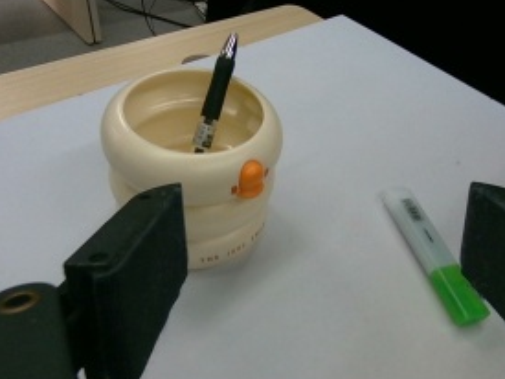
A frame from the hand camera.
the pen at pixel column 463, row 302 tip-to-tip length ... 12 cm
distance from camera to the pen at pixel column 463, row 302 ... 26 cm
